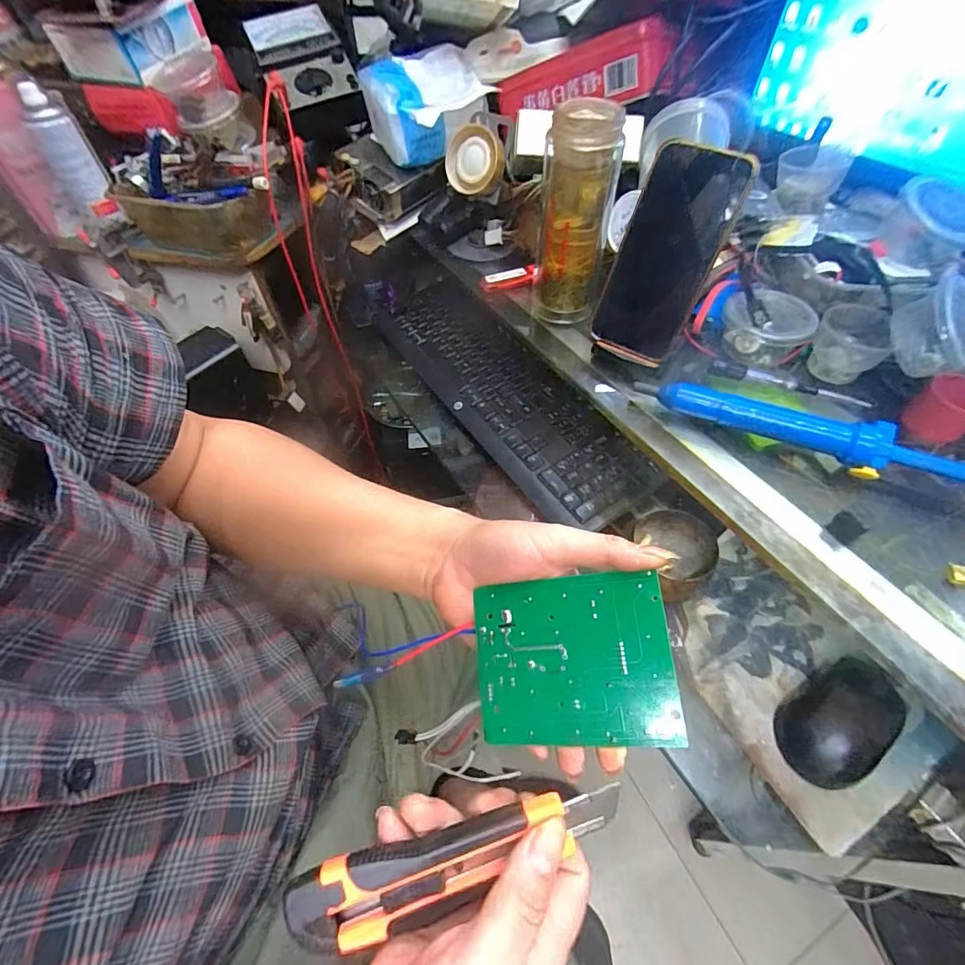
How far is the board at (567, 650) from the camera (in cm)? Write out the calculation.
Edge pixels: (477, 659), (674, 661)
Actual size across the view ~ 11.5 cm
Apparent size = sqrt((674 - 477)**2 + (661 - 659)**2) = 197 px
Focal length ~ 470 px
Distance from the camera = focal length * actual size / apparent size = 470 * 11.5 / 197 = 27.4 cm
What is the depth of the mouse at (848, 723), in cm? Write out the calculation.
Edge pixels: (888, 674), (792, 770)
Actual size across the view ~ 10.6 cm
Apparent size = sqrt((888 - 792)**2 + (770 - 674)**2) = 136 px
Distance from the camera = focal length * actual size / apparent size = 470 * 10.6 / 136 = 36.6 cm
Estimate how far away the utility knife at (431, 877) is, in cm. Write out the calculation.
Edge pixels: (297, 942), (618, 783)
Actual size across the view ~ 17.9 cm
Apparent size = sqrt((618 - 297)**2 + (942 - 783)**2) = 358 px
Distance from the camera = focal length * actual size / apparent size = 470 * 17.9 / 358 = 23.5 cm
